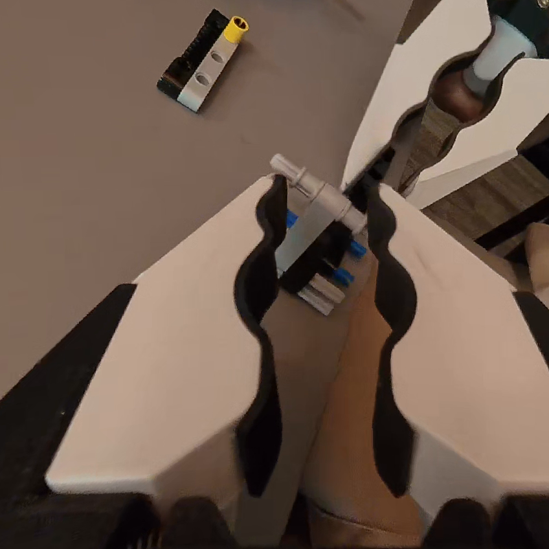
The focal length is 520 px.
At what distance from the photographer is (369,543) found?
0.164 m

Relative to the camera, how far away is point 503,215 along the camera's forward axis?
1512 mm

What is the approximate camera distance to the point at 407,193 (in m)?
0.205

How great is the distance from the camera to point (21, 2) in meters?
0.176

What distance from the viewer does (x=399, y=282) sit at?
0.099 m

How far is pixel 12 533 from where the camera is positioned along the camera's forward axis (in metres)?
0.065
